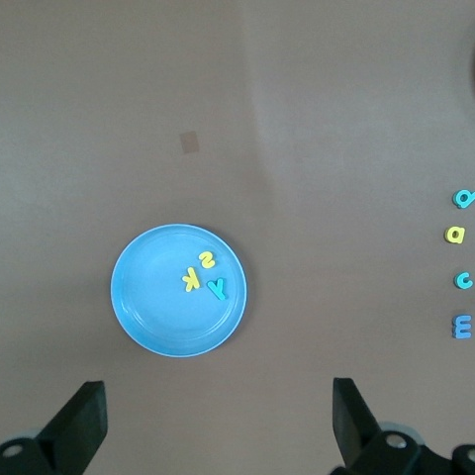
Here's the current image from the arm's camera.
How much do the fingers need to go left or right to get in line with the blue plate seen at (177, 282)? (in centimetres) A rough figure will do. Just about 9 cm to the left.
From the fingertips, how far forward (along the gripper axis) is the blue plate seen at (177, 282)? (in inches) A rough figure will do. That'd be 16 in.
